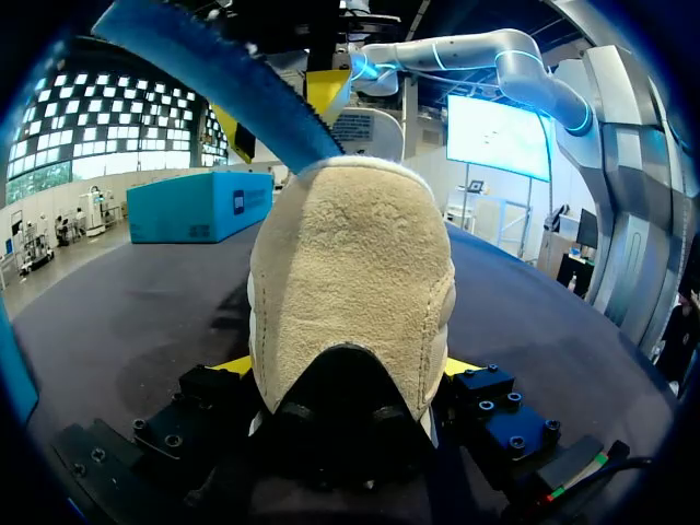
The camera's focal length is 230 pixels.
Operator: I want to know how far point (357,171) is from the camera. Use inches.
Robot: 2.8 in
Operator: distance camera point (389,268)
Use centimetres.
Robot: 7.4 cm
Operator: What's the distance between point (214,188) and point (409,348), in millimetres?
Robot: 435 mm
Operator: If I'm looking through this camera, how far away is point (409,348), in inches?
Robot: 2.9 in
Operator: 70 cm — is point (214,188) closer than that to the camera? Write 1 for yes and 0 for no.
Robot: 1
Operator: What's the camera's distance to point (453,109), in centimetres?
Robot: 151.4 cm
